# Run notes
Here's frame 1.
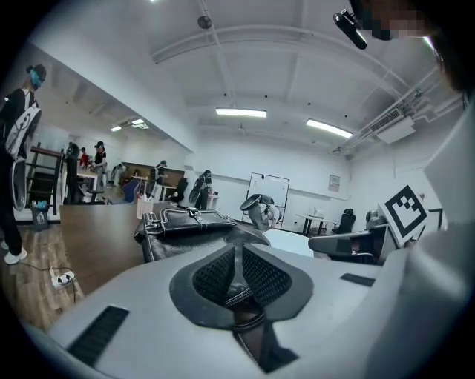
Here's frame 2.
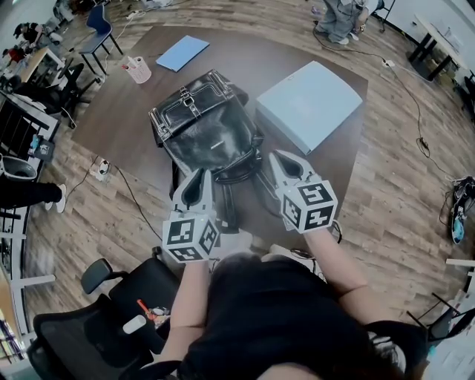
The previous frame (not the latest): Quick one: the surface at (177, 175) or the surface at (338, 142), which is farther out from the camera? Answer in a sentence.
My answer is the surface at (177, 175).
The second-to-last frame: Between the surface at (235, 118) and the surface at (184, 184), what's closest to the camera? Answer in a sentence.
The surface at (235, 118) is closest.
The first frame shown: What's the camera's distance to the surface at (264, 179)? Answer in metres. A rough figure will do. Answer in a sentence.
It's 3.5 metres away.
